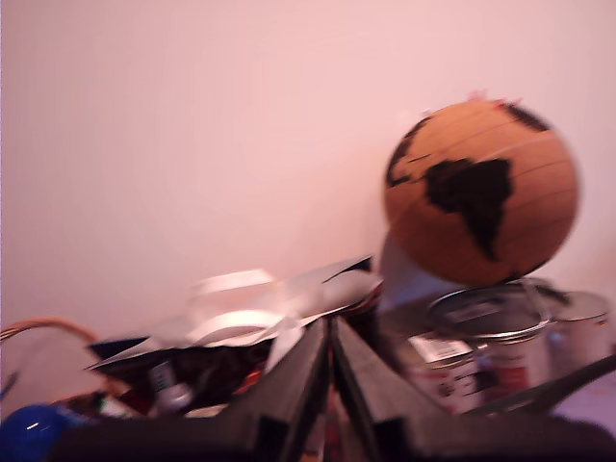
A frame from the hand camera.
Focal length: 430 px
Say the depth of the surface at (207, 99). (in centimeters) Depth: 70.5 cm.
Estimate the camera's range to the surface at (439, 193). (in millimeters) It's about 518 mm away.
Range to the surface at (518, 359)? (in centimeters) Estimated at 52.1 cm.
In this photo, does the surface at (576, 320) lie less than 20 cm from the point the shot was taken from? no
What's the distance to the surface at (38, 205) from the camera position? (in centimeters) 70.9 cm.
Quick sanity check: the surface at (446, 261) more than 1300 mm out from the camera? no
